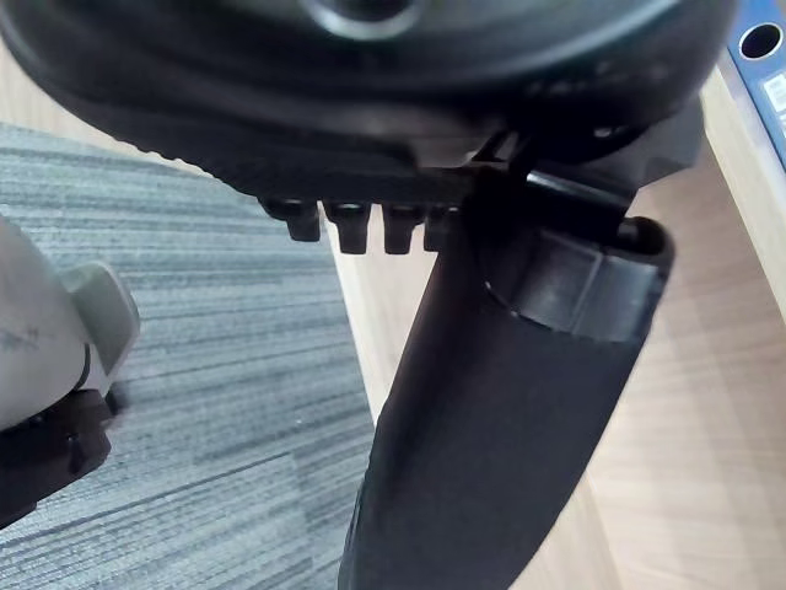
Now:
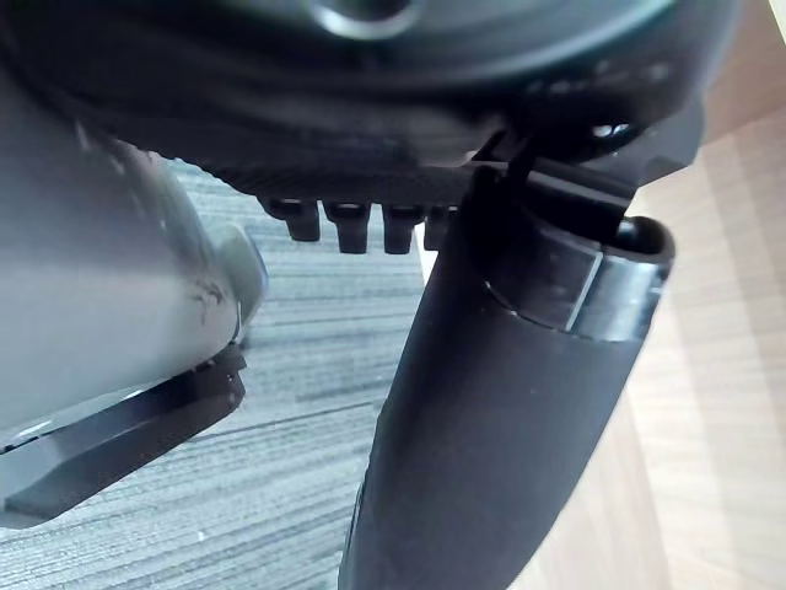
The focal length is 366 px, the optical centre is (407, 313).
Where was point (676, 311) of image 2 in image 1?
hidden
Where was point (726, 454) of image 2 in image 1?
[659, 457]
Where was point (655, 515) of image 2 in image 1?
[601, 525]
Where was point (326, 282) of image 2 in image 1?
[227, 319]
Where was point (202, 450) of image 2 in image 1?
[70, 540]
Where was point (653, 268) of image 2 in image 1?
on the gripper
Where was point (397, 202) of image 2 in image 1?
on the gripper
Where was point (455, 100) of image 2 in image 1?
on the gripper
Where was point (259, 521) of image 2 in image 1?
out of view
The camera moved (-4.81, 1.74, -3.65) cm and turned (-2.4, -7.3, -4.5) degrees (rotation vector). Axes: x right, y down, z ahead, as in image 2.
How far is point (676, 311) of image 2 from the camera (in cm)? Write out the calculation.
Match in image 1: hidden, so can't triangulate
Depth ≈ 60.0 cm
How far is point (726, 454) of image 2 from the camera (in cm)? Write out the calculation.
Match in image 1: (659, 457)
Lens distortion: small
Without the rotation = (659, 457) rotated by (2.4, 7.3, 4.5) degrees = (716, 476)
Disparity in y = 476 − 454 = 22 px
Pixels from centre = 476 − 313 = 163 px
Depth = (focal length × move down − pixels from centre × move ahead) / disparity = (366 × 1.74 − 163 × (-3.65)) / 22 = (636.84 − (-594.95)) / 22 = 1231.79 / 22 = 56.0 cm
